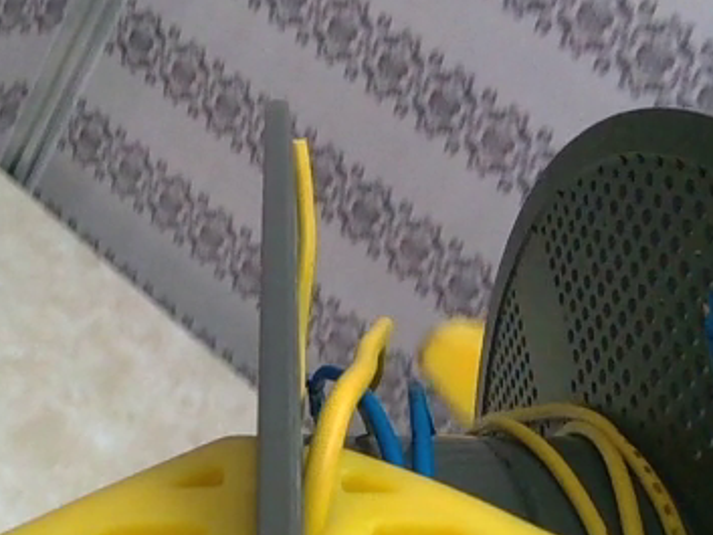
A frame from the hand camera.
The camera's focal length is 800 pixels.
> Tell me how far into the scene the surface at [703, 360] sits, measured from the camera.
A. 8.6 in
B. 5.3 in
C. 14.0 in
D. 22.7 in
B.
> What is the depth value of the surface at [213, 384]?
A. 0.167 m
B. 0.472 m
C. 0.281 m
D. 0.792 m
D.
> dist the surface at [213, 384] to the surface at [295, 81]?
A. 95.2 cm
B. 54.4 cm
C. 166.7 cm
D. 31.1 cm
D.
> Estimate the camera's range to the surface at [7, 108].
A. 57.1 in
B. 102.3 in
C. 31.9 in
C.
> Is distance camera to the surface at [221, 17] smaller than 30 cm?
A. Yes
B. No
B.
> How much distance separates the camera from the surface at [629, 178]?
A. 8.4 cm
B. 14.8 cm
B.
